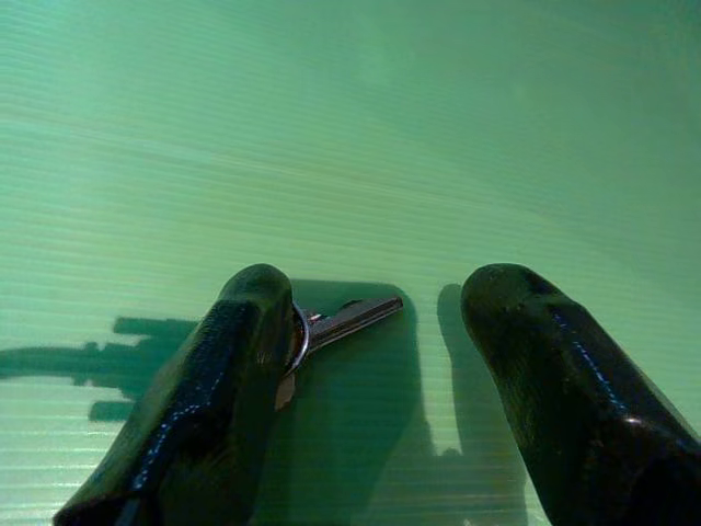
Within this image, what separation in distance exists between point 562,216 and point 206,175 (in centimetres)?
12.9

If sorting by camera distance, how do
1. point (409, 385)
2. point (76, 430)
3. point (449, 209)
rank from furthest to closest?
point (449, 209), point (409, 385), point (76, 430)

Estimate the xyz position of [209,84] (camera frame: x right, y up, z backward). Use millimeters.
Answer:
(-48, 59, -152)

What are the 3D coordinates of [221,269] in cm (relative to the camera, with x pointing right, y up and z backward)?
(-3.5, -0.4, -12.1)

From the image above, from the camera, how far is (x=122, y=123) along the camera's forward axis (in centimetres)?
13.6

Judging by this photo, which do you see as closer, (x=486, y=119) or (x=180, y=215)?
(x=180, y=215)

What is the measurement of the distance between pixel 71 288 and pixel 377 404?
80 millimetres

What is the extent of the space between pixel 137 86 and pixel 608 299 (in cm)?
17.6

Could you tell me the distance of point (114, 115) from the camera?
136mm

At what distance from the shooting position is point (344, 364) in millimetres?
117

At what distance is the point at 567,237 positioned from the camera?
163mm

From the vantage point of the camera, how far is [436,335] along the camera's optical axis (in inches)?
5.01

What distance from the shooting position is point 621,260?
0.17 metres

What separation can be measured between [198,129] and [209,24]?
53mm

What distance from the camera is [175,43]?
157mm

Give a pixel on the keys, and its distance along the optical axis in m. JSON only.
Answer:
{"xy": [342, 318], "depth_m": 0.103}

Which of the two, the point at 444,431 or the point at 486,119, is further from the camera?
the point at 486,119

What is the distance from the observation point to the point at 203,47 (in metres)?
0.16
